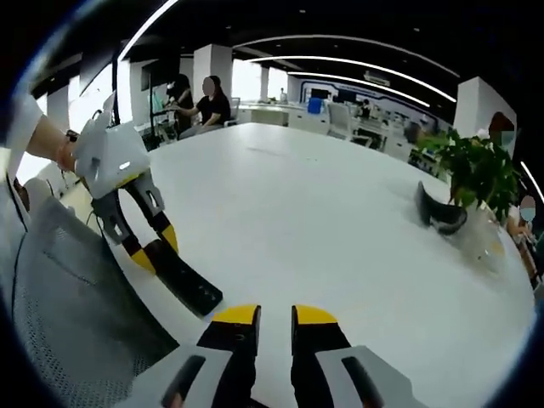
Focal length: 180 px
Okay, the point at (303, 242) versus the point at (376, 102): which one's closer to the camera?
the point at (303, 242)
closest to cam between the point at (398, 264) and the point at (193, 301)?
the point at (193, 301)
Looking at this photo, is the point at (218, 258) or the point at (226, 67) farther from where the picture was taken?
the point at (226, 67)
